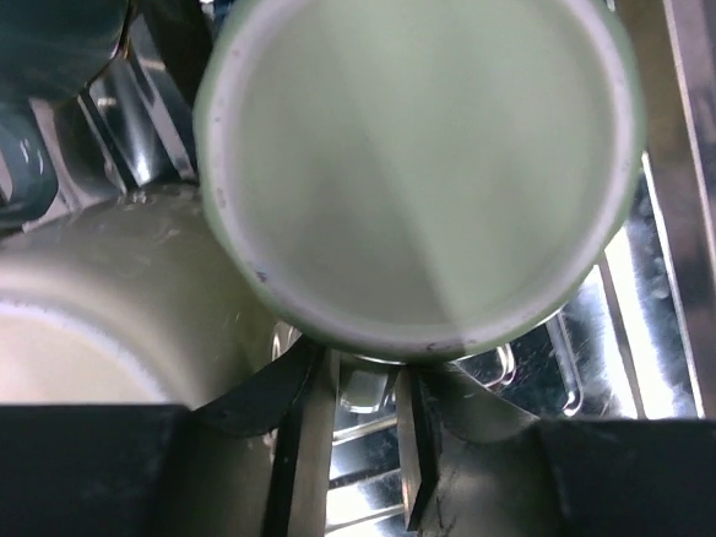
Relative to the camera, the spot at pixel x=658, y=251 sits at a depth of 17.3 cm.
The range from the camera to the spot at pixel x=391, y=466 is 20.5 cm.
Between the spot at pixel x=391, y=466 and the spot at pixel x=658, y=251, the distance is 13.6 cm.
